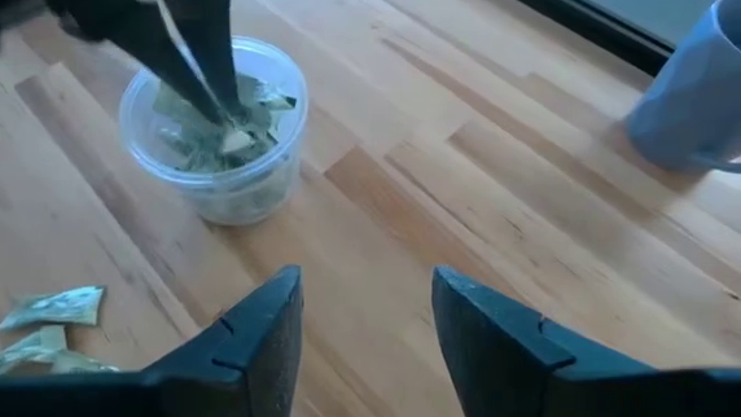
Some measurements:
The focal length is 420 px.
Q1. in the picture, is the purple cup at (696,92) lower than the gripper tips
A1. No.

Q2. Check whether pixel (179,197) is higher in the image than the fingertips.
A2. Yes.

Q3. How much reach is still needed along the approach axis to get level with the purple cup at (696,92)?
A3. 17.7 cm.

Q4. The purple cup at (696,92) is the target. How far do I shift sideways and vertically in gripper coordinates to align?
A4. 21.9 cm right, 3.3 cm up.

